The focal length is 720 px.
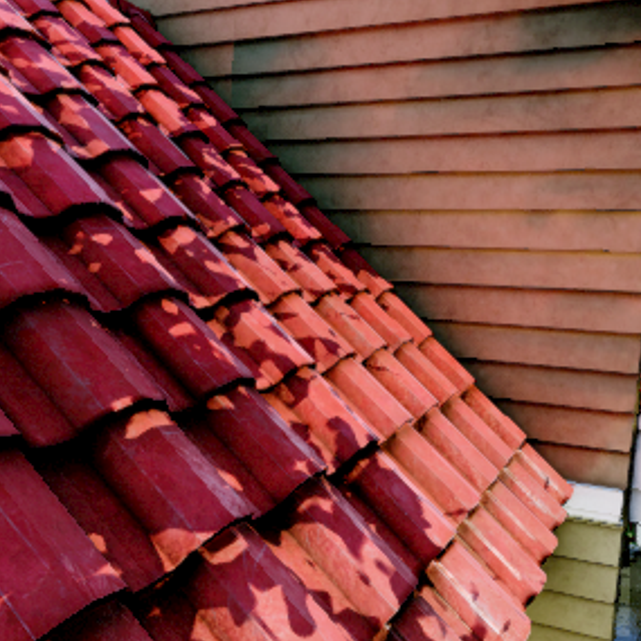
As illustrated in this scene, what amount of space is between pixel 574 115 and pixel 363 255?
163 centimetres

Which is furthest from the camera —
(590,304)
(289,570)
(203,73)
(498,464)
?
(203,73)

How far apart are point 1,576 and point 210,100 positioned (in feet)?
14.7

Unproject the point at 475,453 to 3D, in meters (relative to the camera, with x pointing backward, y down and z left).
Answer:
(-3.70, 0.69, -0.79)

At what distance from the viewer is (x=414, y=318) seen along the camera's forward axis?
4.83 metres

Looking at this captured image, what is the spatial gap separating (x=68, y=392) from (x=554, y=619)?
411 centimetres

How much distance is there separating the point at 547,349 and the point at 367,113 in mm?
2058

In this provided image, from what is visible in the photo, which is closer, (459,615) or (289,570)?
(289,570)

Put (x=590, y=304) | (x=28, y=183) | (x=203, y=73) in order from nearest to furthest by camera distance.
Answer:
(x=28, y=183) → (x=590, y=304) → (x=203, y=73)

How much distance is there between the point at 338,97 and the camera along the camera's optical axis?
525 centimetres

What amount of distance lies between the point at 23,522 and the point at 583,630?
438cm

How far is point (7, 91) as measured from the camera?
110 inches

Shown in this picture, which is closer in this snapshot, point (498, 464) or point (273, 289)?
point (273, 289)

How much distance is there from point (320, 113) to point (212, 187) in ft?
5.35

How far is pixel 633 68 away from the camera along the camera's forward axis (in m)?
4.51

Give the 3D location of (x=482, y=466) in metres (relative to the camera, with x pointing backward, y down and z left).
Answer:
(-3.64, 0.75, -0.81)

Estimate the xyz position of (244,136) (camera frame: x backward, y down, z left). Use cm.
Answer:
(-519, -130, 56)

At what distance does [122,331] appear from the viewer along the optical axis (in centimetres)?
236

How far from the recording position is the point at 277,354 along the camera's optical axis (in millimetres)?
2883

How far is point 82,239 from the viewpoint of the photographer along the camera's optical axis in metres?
2.51

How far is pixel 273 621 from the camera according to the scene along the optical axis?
1726 mm

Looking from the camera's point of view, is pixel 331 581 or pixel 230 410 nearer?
pixel 331 581

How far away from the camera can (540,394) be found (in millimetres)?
4777
